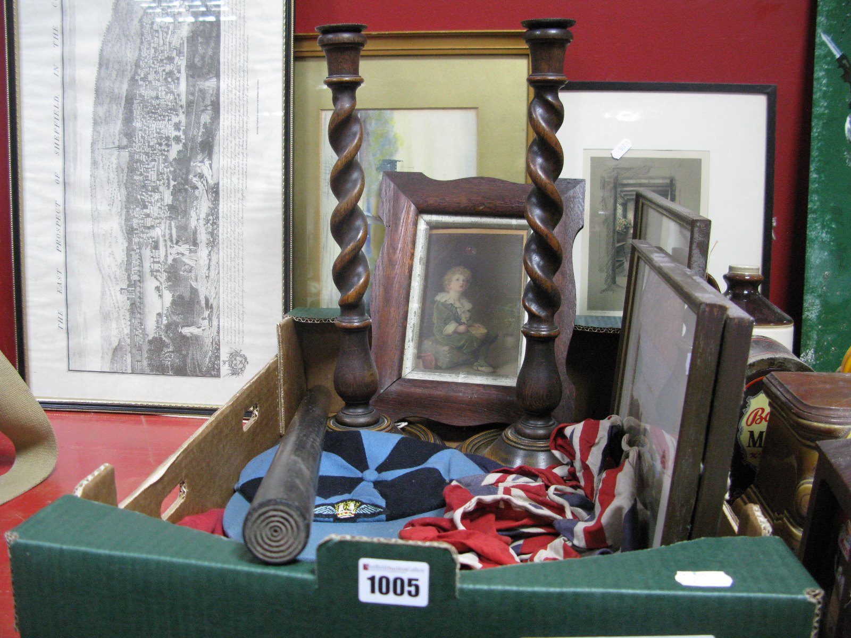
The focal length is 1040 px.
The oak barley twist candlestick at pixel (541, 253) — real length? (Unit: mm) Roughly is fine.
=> About 395 mm.
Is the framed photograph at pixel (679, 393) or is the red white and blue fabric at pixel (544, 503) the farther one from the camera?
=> The red white and blue fabric.
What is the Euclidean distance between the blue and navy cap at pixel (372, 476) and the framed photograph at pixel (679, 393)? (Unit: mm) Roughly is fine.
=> About 322 mm.
